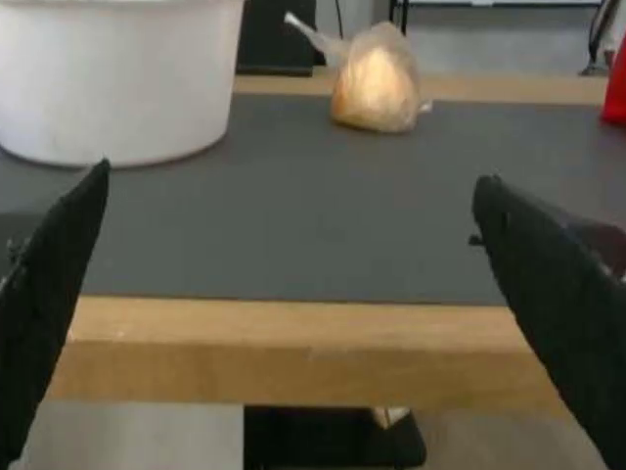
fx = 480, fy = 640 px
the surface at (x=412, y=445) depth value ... 128 centimeters
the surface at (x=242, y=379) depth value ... 20 centimeters
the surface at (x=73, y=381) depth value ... 19 centimeters
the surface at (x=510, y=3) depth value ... 280 centimeters
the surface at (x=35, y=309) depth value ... 9 centimeters
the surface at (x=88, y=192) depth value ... 11 centimeters
